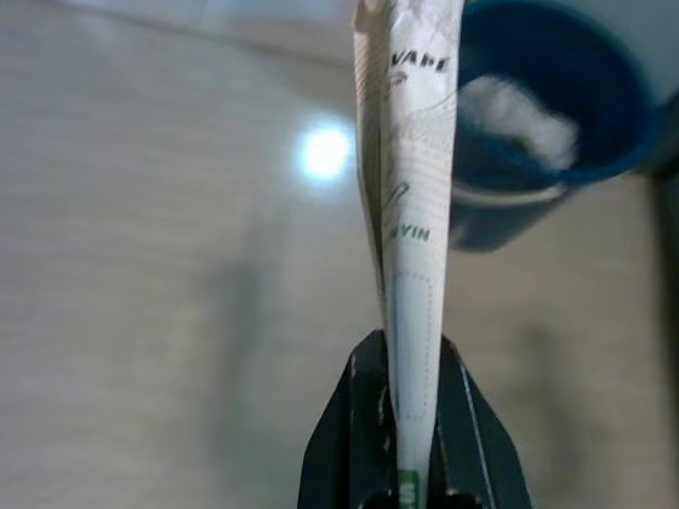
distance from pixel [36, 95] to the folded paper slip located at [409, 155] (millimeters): 966
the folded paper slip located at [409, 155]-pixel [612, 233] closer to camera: folded paper slip located at [409, 155]
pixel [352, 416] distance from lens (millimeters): 72
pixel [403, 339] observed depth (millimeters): 72
